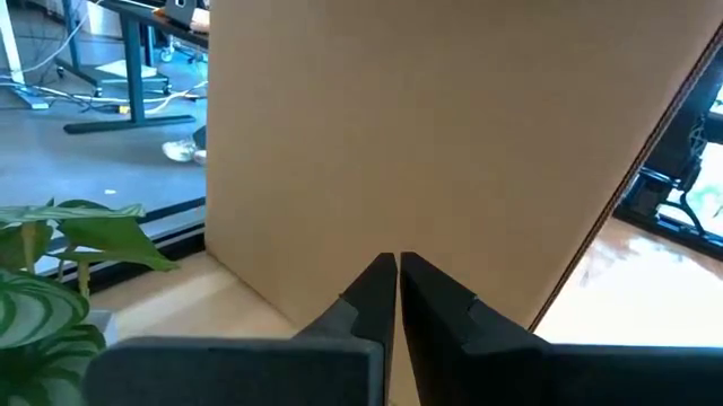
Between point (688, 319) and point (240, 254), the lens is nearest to point (240, 254).
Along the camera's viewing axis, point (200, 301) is 277 mm out.
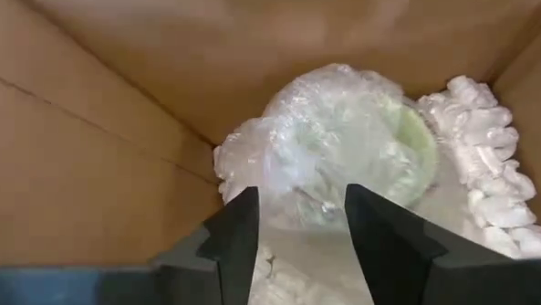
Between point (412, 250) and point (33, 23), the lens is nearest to point (412, 250).
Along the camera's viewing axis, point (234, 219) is 77 mm out.
